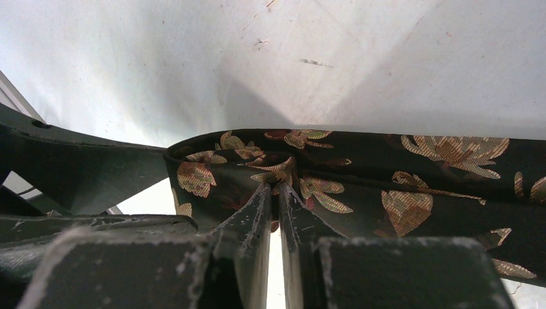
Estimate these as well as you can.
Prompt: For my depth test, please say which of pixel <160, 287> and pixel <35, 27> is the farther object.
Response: pixel <35, 27>

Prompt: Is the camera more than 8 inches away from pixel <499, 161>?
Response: no

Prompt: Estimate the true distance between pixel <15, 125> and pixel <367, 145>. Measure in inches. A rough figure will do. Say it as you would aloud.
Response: seven inches

